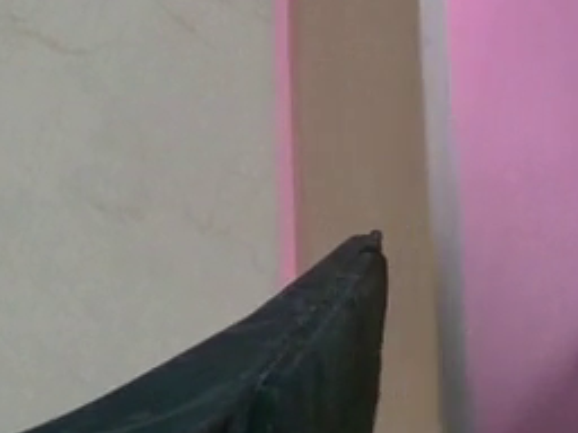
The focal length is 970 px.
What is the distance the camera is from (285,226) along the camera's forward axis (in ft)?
1.473

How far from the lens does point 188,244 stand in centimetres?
46.2

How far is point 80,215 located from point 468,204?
0.359 m

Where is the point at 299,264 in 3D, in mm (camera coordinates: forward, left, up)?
(432, -6, -20)

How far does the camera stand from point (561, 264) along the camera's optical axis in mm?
133

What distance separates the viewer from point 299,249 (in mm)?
428

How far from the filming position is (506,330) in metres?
0.132

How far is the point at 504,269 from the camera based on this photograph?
13.3cm

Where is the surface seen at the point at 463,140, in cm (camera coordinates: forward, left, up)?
(13.4, -2.4, 1.0)

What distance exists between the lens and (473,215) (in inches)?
5.26

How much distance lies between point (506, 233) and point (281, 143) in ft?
1.058

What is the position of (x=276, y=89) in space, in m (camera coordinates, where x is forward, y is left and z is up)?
(0.455, 0.004, 0.058)

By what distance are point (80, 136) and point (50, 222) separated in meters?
0.040

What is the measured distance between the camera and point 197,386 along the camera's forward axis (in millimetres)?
96

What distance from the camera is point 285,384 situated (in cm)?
9.6
